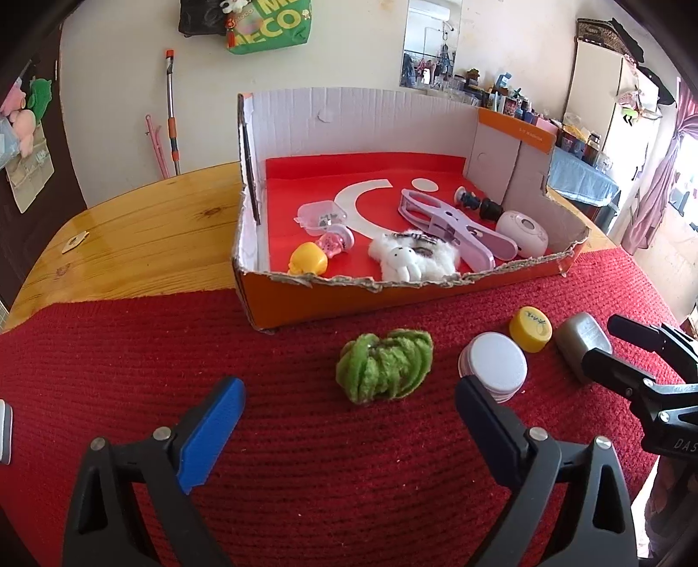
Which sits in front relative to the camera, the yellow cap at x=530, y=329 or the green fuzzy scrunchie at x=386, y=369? The green fuzzy scrunchie.
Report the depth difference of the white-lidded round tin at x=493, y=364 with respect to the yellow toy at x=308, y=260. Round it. -3 centimetres.
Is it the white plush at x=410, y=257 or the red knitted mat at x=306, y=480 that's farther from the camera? The white plush.
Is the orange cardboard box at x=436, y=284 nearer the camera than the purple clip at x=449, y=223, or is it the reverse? The orange cardboard box.
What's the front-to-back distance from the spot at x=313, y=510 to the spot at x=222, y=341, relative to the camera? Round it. 5 centimetres.
